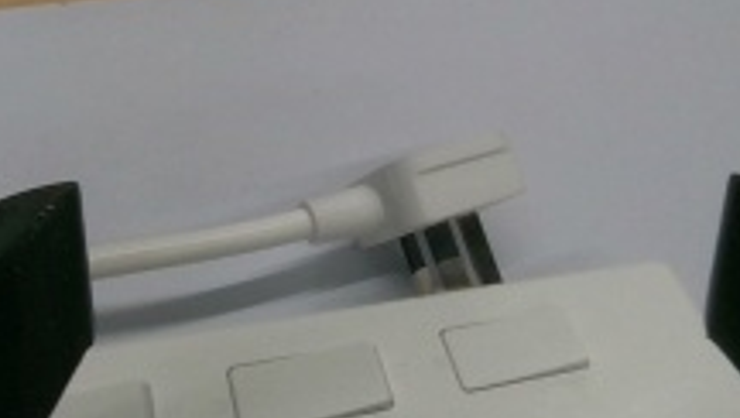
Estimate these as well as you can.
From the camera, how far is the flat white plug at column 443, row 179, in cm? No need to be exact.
Maybe 17 cm.
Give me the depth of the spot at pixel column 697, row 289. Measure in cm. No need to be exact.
Roughly 21 cm.
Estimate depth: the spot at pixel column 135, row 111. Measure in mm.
Its depth is about 210 mm.
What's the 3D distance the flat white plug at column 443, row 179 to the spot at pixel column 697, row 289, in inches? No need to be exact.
approx 4 in
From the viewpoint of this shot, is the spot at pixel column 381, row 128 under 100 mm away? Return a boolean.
false
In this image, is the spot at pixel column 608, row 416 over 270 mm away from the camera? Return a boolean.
false
